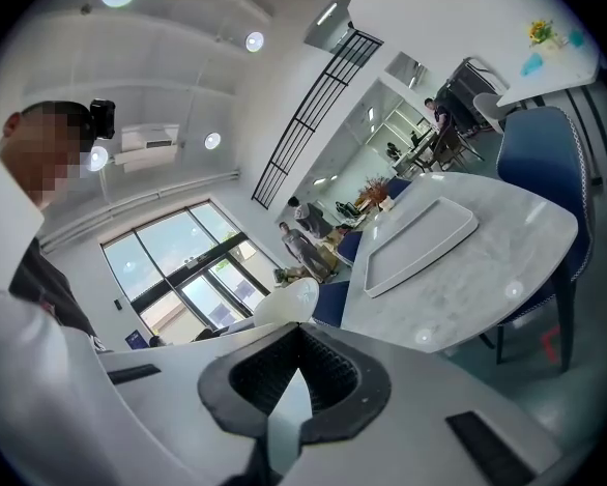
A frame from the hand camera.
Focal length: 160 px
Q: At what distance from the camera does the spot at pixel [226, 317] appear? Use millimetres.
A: 2948 millimetres
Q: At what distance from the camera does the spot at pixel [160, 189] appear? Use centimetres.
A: 299.9 centimetres
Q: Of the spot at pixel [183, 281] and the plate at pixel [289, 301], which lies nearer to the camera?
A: the plate at pixel [289, 301]
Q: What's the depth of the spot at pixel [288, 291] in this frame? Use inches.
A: 8.7 inches
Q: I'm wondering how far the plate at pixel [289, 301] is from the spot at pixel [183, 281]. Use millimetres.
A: 3727 millimetres
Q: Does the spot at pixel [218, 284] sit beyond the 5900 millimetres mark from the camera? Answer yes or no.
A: no
